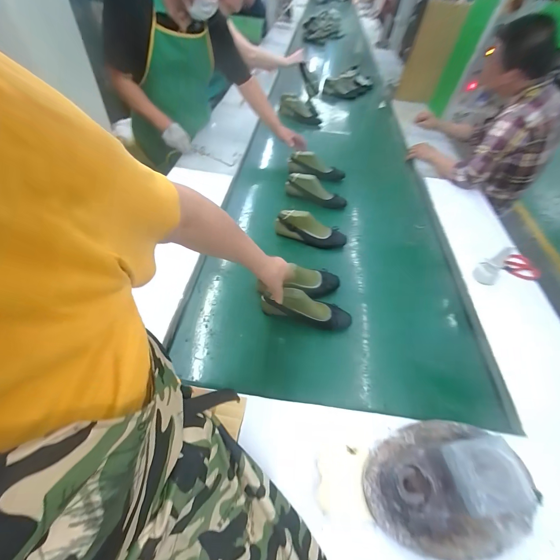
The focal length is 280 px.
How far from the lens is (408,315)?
2.926 feet

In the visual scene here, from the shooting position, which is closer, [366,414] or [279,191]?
[366,414]

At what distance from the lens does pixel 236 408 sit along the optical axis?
599 mm

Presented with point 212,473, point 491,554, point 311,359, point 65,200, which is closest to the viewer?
point 65,200

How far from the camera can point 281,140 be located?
138.3cm

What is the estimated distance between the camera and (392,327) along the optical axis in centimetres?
84.8

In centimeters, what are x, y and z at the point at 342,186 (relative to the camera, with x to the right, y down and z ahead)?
(28.3, -42.4, 128.3)

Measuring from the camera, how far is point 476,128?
5.342ft

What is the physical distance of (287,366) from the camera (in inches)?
28.77

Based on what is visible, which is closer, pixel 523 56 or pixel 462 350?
pixel 462 350

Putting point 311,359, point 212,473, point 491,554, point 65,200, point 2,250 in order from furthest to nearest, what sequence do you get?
point 311,359
point 491,554
point 212,473
point 65,200
point 2,250

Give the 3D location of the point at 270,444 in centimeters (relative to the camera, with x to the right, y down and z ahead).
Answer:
(-2.0, 32.6, 56.1)

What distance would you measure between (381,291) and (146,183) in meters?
0.815

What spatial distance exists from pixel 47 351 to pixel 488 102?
242.9 cm

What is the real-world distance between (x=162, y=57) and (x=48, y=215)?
1.408m

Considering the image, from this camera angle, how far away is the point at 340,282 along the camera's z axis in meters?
0.886

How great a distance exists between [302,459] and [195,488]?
23.3cm

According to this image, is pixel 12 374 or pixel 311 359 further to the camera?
pixel 311 359

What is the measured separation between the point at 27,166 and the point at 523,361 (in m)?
1.094

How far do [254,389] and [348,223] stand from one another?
29.11 inches

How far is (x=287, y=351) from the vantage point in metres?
0.763

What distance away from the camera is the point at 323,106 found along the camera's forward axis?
2.168 meters

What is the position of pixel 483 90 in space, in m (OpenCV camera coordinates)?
(1.267, -1.179, 1.764)
